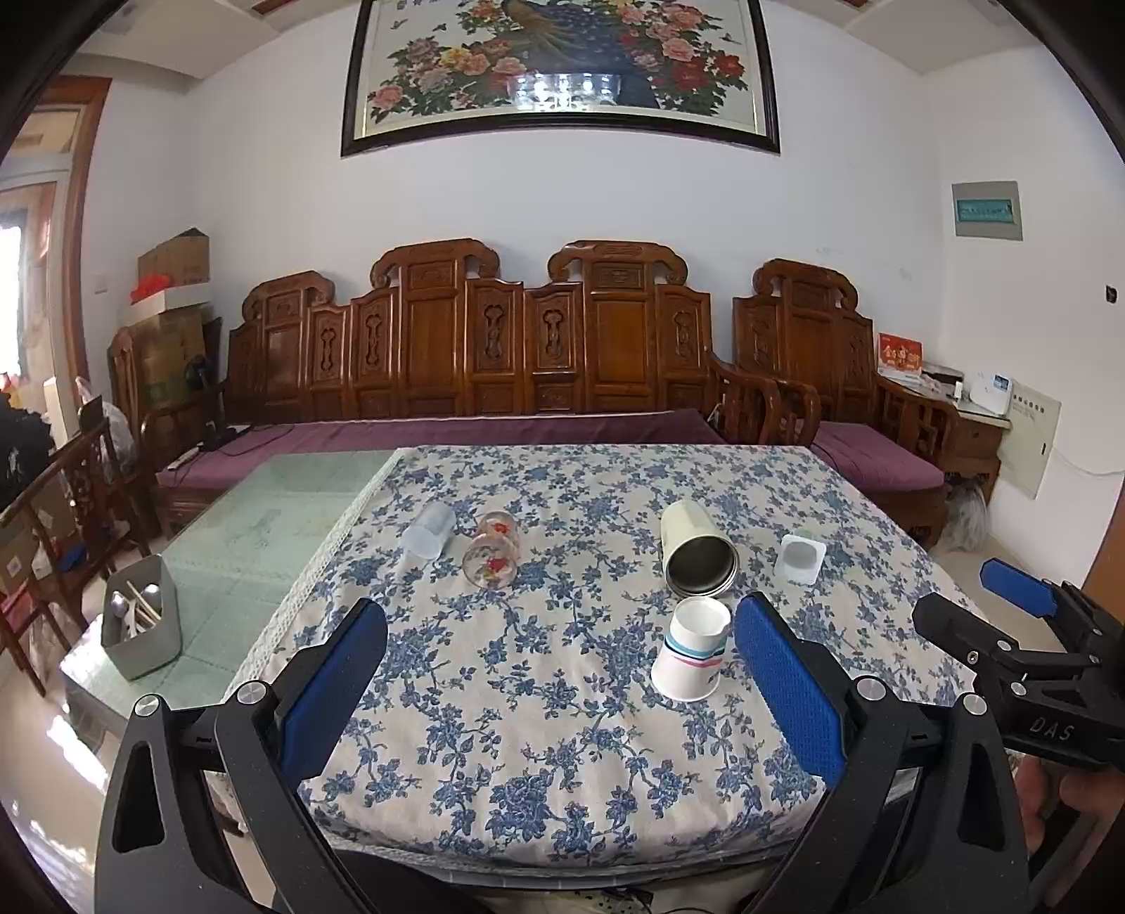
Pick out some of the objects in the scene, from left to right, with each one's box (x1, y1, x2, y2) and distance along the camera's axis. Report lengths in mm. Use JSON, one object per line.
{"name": "wooden sofa", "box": [141, 239, 816, 529], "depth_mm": 1535}
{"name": "clear plastic cup", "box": [401, 501, 456, 561], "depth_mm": 563}
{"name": "white paper cup", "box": [651, 596, 731, 702], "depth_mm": 347}
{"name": "white paper cup", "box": [660, 499, 739, 597], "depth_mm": 521}
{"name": "wooden chair", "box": [705, 354, 820, 446], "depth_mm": 1188}
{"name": "wooden sofa", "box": [733, 259, 956, 548], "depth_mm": 1474}

